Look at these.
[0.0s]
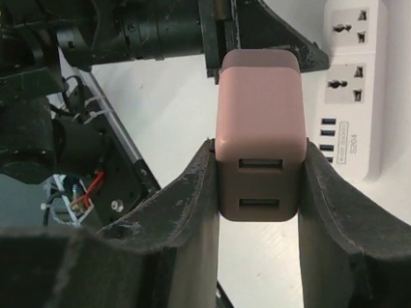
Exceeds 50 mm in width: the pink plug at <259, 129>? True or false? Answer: False
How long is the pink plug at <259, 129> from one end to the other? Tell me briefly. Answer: Around 55 mm, longest side.
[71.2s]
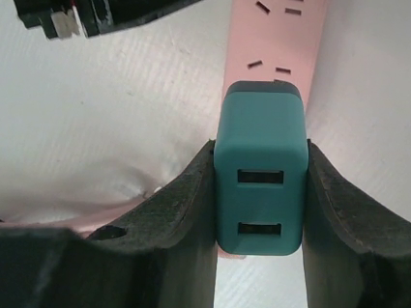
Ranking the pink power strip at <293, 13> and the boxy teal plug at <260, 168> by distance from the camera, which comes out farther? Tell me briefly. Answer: The pink power strip, by depth.
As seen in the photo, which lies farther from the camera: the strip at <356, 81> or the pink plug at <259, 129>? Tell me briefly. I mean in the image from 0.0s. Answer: The strip sits farther back.
